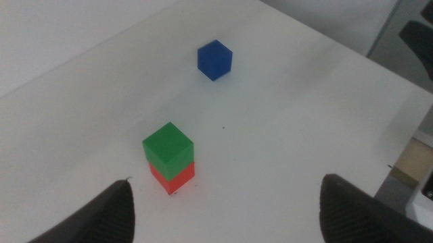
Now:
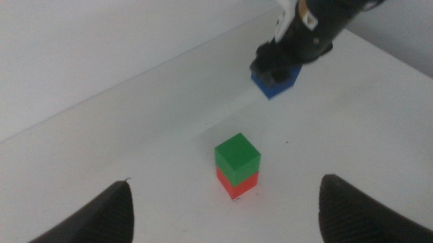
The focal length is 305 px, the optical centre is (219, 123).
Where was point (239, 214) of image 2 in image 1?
[177, 210]
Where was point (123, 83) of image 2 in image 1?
[35, 79]
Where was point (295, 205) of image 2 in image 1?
[235, 191]
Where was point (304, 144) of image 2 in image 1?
[239, 128]
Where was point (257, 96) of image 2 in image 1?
[189, 83]
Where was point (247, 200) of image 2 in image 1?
[185, 193]
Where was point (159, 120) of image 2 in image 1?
[80, 118]
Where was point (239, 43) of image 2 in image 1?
[166, 28]
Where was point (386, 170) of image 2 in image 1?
[320, 145]
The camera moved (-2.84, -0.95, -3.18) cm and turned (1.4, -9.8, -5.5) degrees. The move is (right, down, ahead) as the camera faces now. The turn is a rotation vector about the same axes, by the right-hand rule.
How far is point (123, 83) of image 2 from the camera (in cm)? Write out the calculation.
Same point in image 1: (35, 79)
Lens distortion: small
With the camera's turn undone = (35, 79) rotated by (-1.4, 9.8, 5.5) degrees = (105, 76)
Parallax in x = 105 − 123 = -18 px
Pixels from centre = 105 − 219 = -114 px
Depth = (focal length × move right − pixels from centre × move ahead) / parallax = (305 × (-2.84) − (-114) × (-3.18)) / (-18) = (-866.2 − 362.52) / (-18) = -1228.72 / (-18) = 68.3 cm
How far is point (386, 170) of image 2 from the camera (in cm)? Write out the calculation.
Same point in image 1: (320, 145)
Lens distortion: small
With the camera's turn undone = (320, 145) rotated by (-1.4, 9.8, 5.5) degrees = (379, 167)
Parallax in x = 379 − 386 = -7 px, too small to triangulate
Estimated depth ≈ 52.3 cm
